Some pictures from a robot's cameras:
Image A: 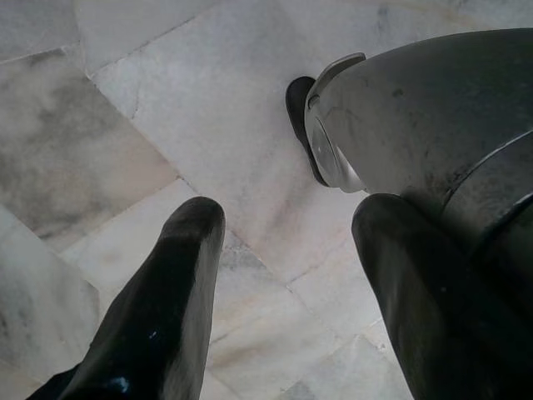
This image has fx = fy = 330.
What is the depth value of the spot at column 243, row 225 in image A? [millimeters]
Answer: 634 mm
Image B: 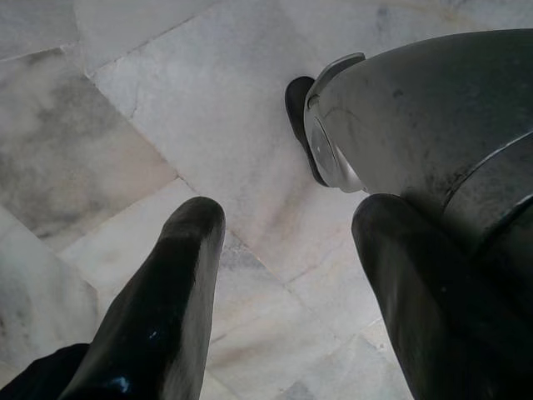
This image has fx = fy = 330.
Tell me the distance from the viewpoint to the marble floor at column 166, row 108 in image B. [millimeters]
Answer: 574 mm
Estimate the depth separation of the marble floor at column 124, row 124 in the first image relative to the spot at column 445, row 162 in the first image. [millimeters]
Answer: 499 mm
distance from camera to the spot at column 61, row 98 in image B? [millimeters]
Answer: 577 mm
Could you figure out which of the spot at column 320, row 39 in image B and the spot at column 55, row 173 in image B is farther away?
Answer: The spot at column 55, row 173 in image B
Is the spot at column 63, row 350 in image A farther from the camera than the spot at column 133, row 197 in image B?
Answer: Yep
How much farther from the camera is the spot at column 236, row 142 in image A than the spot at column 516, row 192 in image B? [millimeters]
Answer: 518 mm
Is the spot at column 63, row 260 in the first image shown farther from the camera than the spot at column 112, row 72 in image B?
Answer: Yep
